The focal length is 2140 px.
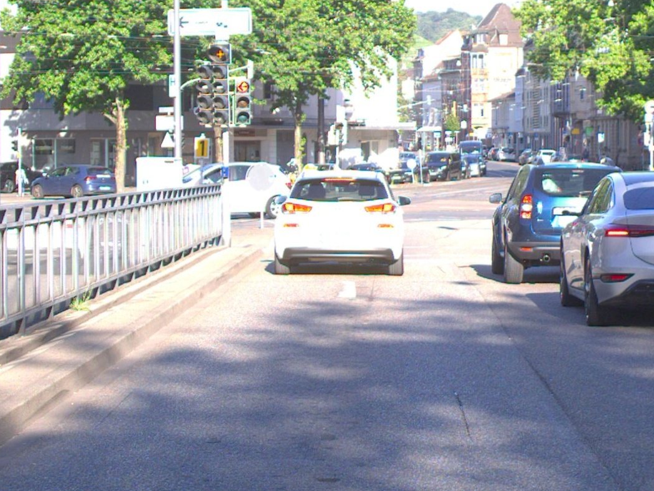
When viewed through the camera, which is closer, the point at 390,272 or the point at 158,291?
the point at 158,291

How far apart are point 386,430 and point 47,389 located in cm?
232

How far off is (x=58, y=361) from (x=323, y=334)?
14.8 ft

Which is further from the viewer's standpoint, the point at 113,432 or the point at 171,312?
the point at 171,312

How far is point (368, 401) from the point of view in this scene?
13.9 meters

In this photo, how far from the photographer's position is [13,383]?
1357cm

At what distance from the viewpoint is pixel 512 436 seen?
12.4m

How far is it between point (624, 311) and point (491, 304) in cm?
345

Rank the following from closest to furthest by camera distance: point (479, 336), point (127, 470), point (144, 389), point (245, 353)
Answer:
point (127, 470)
point (144, 389)
point (245, 353)
point (479, 336)

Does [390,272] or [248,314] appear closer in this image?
[248,314]

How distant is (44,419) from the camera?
12.4m

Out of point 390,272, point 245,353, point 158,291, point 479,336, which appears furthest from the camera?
point 390,272

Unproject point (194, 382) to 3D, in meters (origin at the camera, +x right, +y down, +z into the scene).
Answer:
(-0.93, 0.95, 15.07)

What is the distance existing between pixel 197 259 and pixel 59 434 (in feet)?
54.4

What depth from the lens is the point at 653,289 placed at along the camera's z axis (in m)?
19.6

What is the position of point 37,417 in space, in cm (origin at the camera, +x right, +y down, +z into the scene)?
(-165, 97, 1230)

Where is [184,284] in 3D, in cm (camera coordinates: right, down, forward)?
(-159, 44, 2412)

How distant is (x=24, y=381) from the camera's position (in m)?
13.7

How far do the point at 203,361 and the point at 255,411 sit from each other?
10.7ft

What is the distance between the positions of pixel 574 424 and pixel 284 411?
1.81m

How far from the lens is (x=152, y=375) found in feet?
50.9

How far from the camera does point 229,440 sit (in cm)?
1193

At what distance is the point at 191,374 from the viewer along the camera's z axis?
1552 cm
